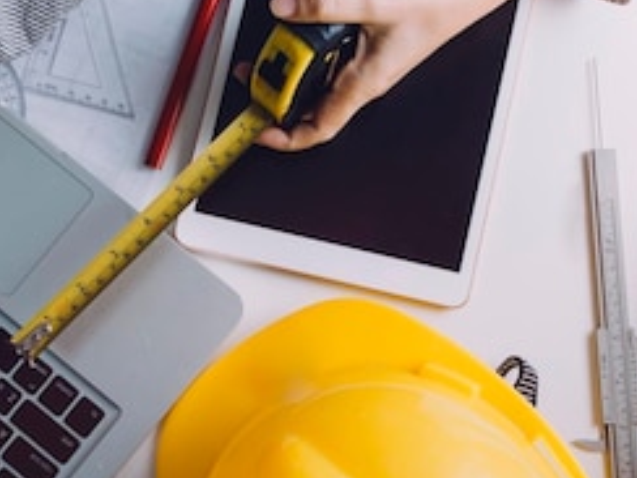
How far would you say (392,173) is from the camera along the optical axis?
0.71m

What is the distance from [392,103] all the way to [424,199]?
65 millimetres

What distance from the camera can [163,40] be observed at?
725 millimetres

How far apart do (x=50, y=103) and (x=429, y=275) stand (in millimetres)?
266

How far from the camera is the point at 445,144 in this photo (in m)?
0.71

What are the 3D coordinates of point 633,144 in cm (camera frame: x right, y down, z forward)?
(20, -6, 72)

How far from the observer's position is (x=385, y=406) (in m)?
0.60

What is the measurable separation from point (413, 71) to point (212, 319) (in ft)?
0.66

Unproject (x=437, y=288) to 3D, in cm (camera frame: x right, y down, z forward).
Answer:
(7, 3, 71)

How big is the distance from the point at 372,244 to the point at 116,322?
0.54 feet

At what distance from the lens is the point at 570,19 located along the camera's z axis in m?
0.73

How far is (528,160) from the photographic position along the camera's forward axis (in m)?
0.72

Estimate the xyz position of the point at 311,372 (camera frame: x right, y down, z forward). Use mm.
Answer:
(-4, 83, 709)

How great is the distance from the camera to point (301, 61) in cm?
65

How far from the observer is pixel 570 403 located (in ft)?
2.33

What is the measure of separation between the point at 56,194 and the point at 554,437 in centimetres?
34

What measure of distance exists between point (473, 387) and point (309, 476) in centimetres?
16

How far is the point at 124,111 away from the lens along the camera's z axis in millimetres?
721
